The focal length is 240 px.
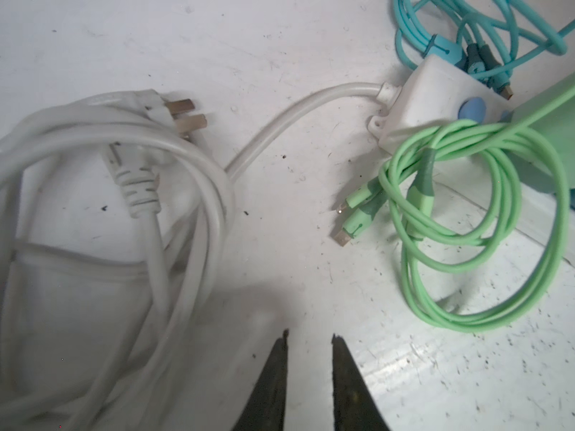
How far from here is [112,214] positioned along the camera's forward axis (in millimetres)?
128

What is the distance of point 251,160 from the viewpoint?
13.9cm

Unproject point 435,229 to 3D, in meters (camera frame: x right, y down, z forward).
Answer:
(0.067, 0.006, 0.104)

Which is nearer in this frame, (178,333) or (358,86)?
(178,333)

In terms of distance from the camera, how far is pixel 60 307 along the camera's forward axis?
0.389 feet

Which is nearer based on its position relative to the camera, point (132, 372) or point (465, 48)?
point (132, 372)

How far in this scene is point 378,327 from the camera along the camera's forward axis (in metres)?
0.13

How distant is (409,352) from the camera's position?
0.408ft

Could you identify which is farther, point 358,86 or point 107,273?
point 358,86

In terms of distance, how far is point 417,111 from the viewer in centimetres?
12.1

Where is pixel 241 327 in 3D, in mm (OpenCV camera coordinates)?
(-22, 51, 122)

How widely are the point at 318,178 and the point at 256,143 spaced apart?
0.04 metres

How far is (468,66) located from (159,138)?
194mm

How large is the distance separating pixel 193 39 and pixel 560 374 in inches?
11.22

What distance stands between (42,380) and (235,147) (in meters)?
0.13

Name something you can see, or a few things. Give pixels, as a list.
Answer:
- green cable (479,231)
- white cord coil (88,208)

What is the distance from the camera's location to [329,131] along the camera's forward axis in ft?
0.48

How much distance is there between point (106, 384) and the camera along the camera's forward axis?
0.10 m
